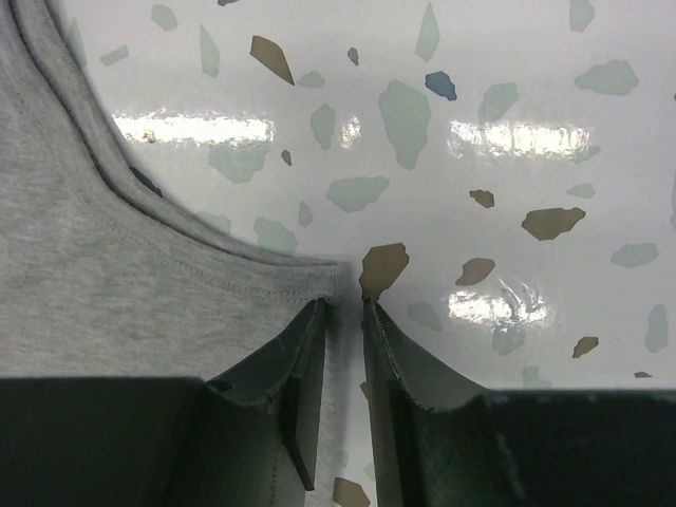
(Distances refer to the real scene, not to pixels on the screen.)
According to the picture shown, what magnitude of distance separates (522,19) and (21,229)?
18.9 centimetres

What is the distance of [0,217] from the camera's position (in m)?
0.156

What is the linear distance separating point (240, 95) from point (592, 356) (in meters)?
0.152

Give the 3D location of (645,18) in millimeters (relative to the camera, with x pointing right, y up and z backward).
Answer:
(85, 69, -117)

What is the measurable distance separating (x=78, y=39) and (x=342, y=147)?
94 millimetres

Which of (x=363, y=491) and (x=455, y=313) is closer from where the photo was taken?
(x=455, y=313)

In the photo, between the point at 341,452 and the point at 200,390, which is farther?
the point at 341,452

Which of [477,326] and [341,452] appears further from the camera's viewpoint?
[341,452]

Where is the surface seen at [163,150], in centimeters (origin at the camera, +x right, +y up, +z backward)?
(-6.4, 3.8, -14.3)

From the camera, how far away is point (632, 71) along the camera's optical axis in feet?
0.397

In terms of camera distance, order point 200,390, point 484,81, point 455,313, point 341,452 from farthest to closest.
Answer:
point 341,452 → point 455,313 → point 484,81 → point 200,390

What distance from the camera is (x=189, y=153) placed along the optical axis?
0.143 m

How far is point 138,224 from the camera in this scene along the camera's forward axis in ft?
0.489

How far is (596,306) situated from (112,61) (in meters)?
0.183

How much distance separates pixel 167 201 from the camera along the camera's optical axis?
0.147 meters

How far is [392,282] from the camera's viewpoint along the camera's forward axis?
0.148m

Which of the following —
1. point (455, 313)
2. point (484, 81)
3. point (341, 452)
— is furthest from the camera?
point (341, 452)

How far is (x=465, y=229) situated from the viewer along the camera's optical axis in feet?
0.458

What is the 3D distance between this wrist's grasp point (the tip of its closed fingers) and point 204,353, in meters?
0.059

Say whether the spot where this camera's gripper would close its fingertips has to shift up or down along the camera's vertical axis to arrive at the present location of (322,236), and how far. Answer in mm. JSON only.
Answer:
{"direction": "up", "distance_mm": 26}

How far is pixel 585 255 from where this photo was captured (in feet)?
0.451

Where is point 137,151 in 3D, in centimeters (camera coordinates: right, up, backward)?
(-7.3, 3.8, -14.4)

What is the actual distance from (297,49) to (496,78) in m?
0.062

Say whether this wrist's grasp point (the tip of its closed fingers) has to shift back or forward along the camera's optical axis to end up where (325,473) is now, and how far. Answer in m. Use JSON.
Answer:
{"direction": "forward", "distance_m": 0.026}

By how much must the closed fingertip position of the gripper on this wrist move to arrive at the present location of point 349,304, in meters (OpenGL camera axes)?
(0.002, 0.002, -0.002)

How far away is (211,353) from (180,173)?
0.227ft

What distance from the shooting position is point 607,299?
141mm
